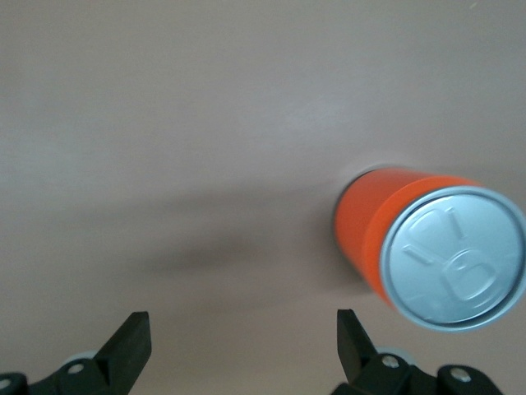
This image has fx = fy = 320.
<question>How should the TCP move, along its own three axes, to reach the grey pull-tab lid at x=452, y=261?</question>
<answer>Right 21.5 centimeters / down 2.8 centimeters / forward 17.3 centimeters.</answer>
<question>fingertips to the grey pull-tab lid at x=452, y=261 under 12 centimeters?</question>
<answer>Nope.</answer>
